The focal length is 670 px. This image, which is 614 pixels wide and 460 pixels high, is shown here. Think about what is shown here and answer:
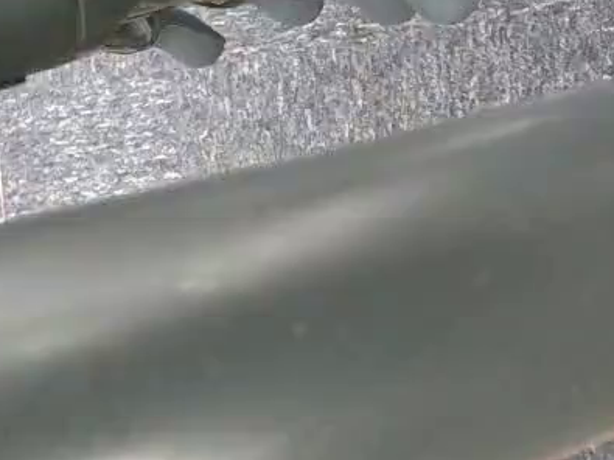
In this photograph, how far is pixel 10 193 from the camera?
2.794ft

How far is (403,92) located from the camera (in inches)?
22.52

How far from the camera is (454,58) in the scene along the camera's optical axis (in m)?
0.546

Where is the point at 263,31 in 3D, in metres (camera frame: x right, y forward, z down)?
(-0.040, 0.641, -0.185)

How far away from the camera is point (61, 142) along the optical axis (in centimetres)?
79.8

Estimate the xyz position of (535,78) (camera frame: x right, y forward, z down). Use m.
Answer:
(0.178, 0.514, -0.117)

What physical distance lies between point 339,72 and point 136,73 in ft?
0.813

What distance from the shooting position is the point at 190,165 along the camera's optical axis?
2.298 ft

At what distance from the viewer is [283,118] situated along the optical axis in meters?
0.638

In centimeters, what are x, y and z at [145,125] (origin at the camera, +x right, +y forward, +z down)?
(-17.1, 72.9, -11.1)

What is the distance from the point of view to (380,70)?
582 millimetres

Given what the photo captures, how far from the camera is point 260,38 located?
2.115 ft

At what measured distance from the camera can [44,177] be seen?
2.684 feet
